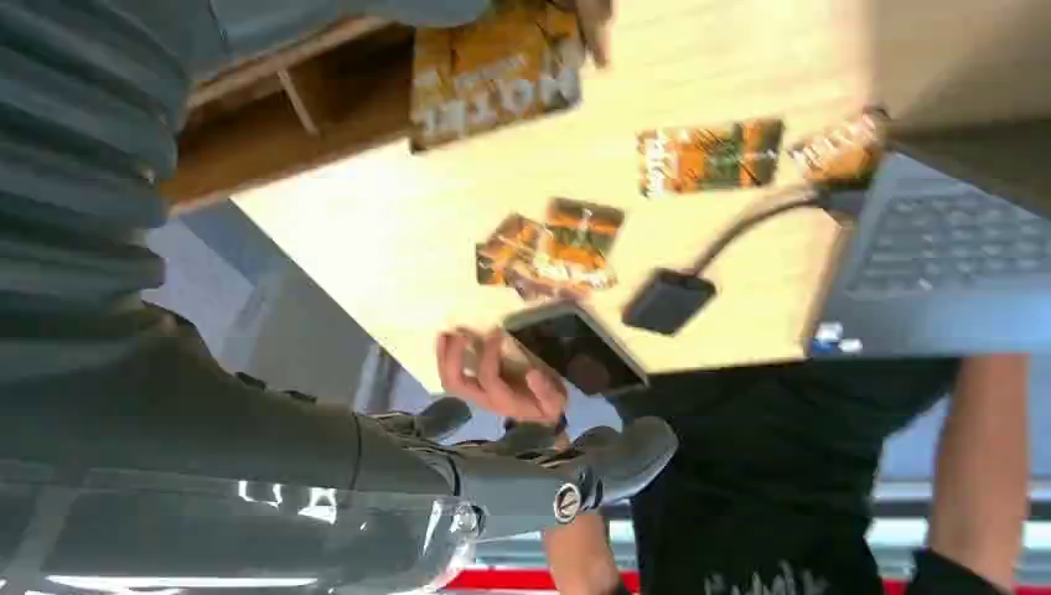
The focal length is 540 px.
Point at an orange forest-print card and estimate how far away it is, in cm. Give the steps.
Pixel: (709, 158)
Edges: (641, 164), (779, 150)
Apparent size = √((779 - 641)² + (164 - 150)²) = 139 px
Real size ≈ 10.1 cm
Distance = focal length × real size / apparent size = 540 × 10.1 / 139 = 39.2 cm
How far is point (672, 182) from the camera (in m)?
0.428
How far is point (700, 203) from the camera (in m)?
0.448
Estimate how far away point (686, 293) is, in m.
0.529
